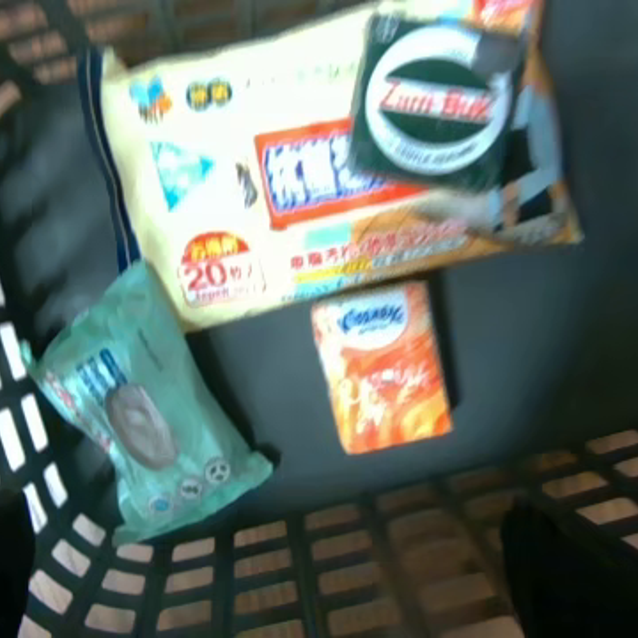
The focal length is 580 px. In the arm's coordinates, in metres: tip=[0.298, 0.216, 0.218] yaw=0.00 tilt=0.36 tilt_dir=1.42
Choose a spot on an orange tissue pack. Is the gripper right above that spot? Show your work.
Orange tissue pack: pixel (374, 334)
Spot straight below the gripper: (237, 349)
Gap right in the image ≈ 0.065 m
Gap up in the image ≈ 0.010 m
Image right, in the arm's axes = (cos(yaw), sin(yaw)) = (cos(0.00), sin(0.00)) = (1.000, 0.000)
Image up, in the arm's axes = (-sin(yaw), cos(yaw)) = (0.000, 1.000)
Move = gap right × image right + gap up × image up = 0.065 × (1.000, 0.000) + 0.010 × (0.000, 1.000) = (0.065, 0.010) m
Target = tip + move = (0.298, 0.216) + (0.065, 0.010) = (0.363, 0.226) m
Length of the move = √(0.065² + 0.010²) = 0.066 m
Lined up (within 0.02 m)? 0.066 ≥ 0.02, so no
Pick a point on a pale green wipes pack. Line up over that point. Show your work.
Pale green wipes pack: pixel (114, 373)
Spot straight below the gripper: (237, 349)
Gap right in the image ≈ -0.055 m
Gap up in the image ≈ -0.007 m
Image right, in the arm's axes = (cos(yaw), sin(yaw)) = (cos(0.00), sin(0.00)) = (1.000, 0.000)
Image up, in the arm's axes = (-sin(yaw), cos(yaw)) = (0.000, 1.000)
Move = gap right × image right + gap up × image up = -0.055 × (1.000, 0.000) + (-0.007) × (0.000, 1.000) = (-0.055, -0.007) m
Target = tip + move = (0.298, 0.216) + (-0.055, -0.007) = (0.243, 0.209) m
Length of the move = √((-0.055)² + (-0.007)²) = 0.055 m
Already lined up (within 0.02 m)? 0.055 ≥ 0.02, so no
